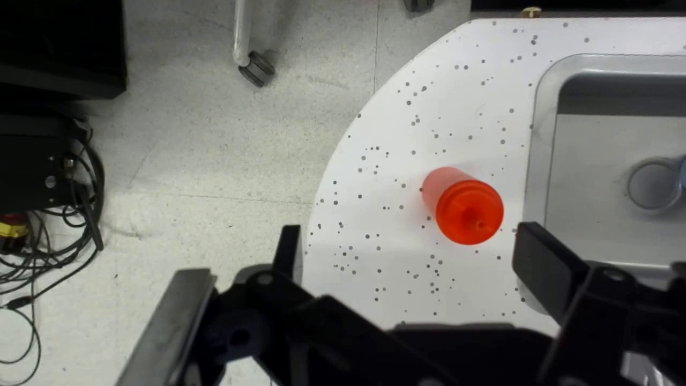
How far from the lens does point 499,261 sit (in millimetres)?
293

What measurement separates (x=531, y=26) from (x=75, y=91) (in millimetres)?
852

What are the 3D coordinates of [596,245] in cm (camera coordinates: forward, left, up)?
(34.5, -22.3, -4.6)

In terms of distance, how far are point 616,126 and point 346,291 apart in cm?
26.6

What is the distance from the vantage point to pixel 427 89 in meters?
0.286

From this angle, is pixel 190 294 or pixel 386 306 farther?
pixel 386 306

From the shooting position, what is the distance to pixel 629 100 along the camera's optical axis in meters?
0.322

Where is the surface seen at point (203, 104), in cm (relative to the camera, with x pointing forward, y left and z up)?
(88.6, 31.3, 19.9)

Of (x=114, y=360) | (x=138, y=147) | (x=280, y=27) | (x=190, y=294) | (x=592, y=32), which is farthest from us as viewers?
(x=114, y=360)

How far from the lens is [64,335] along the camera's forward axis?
1014 millimetres

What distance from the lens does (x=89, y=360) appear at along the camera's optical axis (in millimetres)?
1014

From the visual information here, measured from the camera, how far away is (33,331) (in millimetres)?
1023

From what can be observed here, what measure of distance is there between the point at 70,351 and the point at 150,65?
2.494 ft

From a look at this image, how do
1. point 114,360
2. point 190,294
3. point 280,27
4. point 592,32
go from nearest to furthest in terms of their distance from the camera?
point 190,294, point 592,32, point 280,27, point 114,360

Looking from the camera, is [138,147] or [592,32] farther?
[138,147]

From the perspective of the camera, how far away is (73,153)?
35.91 inches

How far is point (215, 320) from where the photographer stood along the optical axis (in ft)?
0.348

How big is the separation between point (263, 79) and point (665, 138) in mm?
677

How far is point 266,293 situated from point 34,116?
938 mm

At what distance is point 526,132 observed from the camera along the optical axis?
11.05 inches

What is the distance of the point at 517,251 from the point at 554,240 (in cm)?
2.2

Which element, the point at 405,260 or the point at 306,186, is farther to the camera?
the point at 306,186

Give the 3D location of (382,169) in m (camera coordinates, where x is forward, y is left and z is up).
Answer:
(0.298, -0.030, 0.018)
